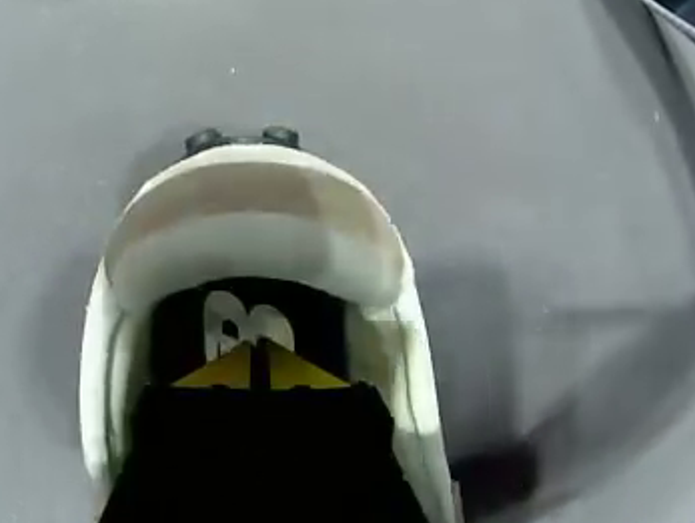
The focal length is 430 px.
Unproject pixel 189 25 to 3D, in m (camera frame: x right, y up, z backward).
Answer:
(-0.070, 0.107, -0.162)

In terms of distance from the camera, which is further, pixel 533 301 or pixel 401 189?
pixel 533 301

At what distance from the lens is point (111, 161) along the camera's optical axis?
0.153 metres

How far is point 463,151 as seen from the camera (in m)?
0.199

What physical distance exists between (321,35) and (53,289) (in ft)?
0.552

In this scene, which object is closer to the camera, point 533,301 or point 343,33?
point 343,33

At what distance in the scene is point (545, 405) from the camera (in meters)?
0.215

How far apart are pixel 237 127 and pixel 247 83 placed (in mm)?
21

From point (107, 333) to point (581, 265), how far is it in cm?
23.5

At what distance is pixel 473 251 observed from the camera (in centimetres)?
20.0

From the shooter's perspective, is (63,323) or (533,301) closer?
(63,323)

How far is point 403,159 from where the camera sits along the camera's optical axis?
0.622ft

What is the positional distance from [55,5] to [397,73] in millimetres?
176

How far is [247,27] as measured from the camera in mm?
169

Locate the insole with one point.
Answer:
(225, 313)

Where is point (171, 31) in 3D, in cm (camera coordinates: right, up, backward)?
(-7.8, 10.3, -15.9)

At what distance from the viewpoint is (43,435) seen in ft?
0.470

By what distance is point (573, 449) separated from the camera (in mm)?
224
